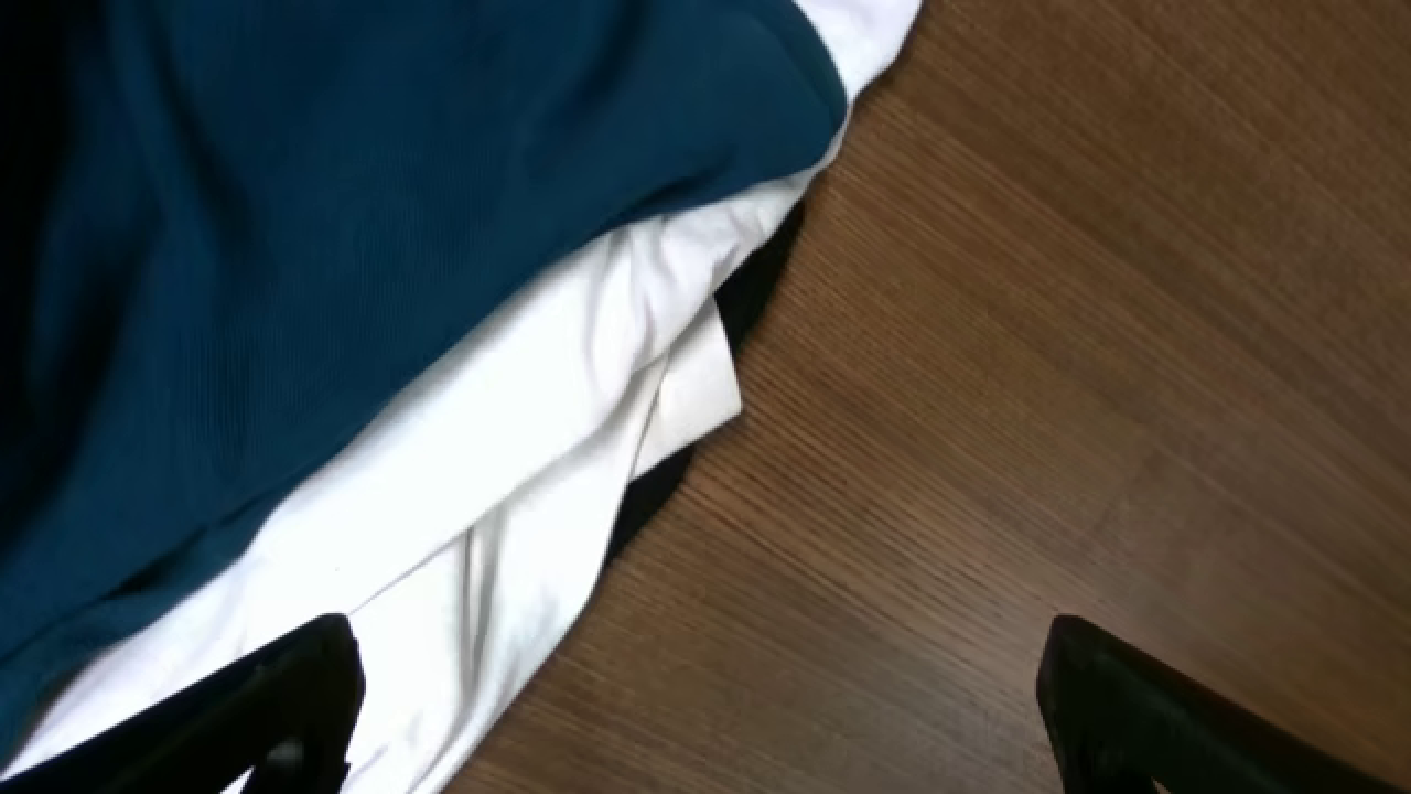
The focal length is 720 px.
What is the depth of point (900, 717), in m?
0.223
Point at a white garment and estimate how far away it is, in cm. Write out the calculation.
Pixel: (580, 387)
Edge pixels: (369, 427), (557, 641)
Apparent span = sqrt((557 - 369)**2 + (641 - 427)**2) = 285 px
Real span ~ 7.3 cm
Depth = focal length * real span / apparent span = 720 * 7.3 / 285 = 18.4 cm
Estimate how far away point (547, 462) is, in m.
0.172
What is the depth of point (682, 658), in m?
0.208
